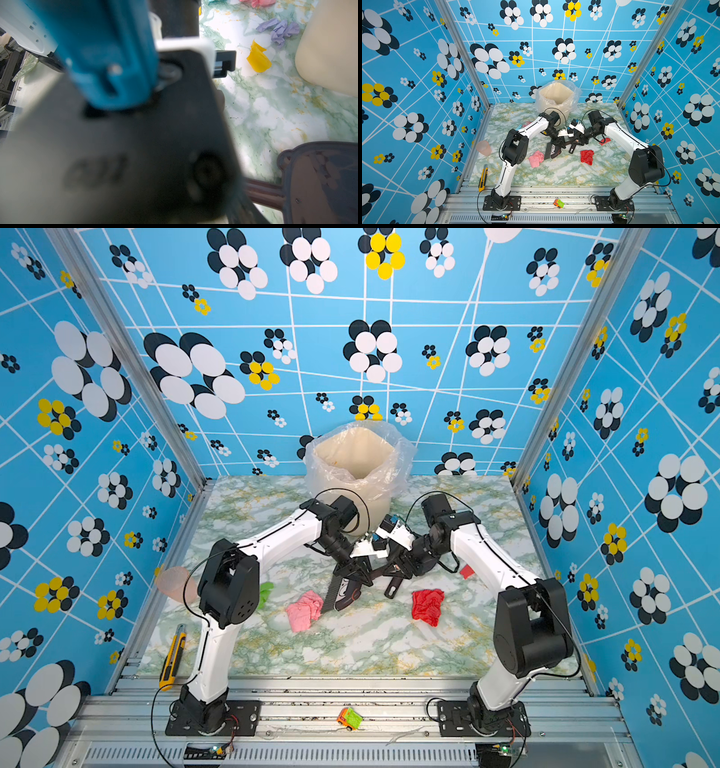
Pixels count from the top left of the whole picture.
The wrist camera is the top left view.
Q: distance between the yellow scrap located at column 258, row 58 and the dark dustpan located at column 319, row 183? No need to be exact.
8 inches
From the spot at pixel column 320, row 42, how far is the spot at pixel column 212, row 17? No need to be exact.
10 inches
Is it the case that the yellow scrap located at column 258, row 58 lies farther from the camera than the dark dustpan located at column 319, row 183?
Yes
